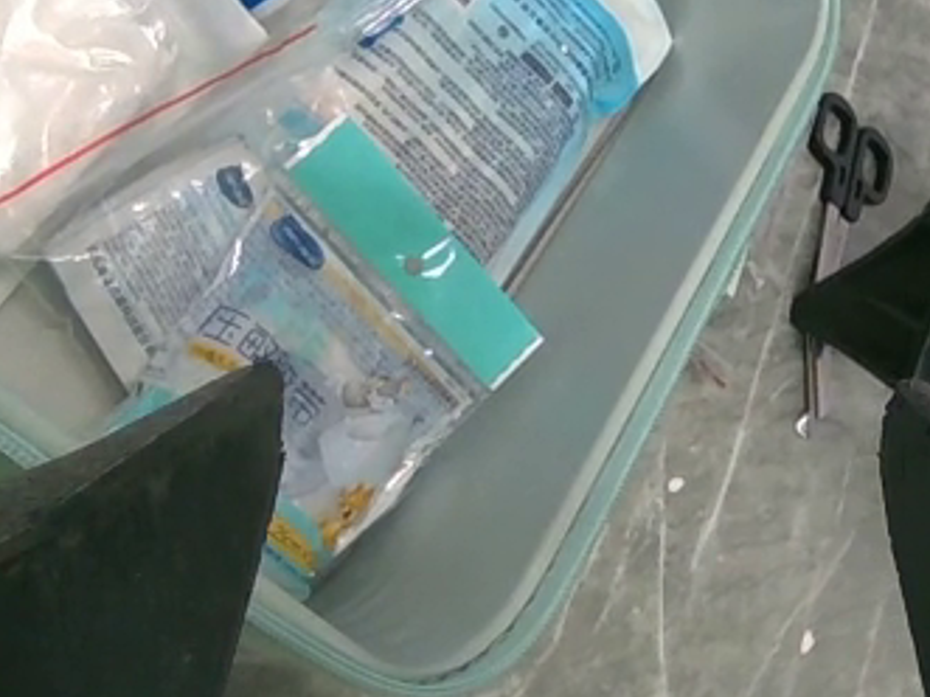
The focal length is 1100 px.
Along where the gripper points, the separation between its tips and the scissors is 10.7 in.
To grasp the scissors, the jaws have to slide right.
